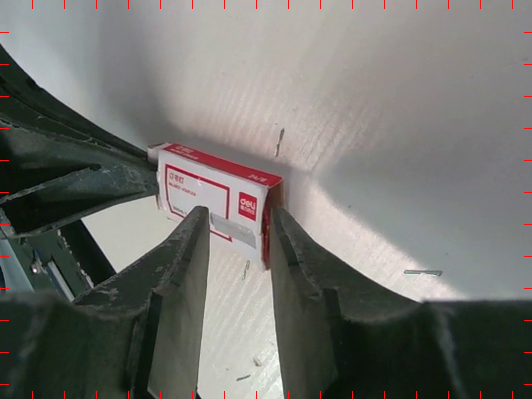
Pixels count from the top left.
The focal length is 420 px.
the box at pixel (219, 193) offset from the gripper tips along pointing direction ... 2.2 cm
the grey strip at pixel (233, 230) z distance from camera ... 17.7 cm
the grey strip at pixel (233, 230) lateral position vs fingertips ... left 0.2 cm
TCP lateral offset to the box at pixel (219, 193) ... left 0.8 cm
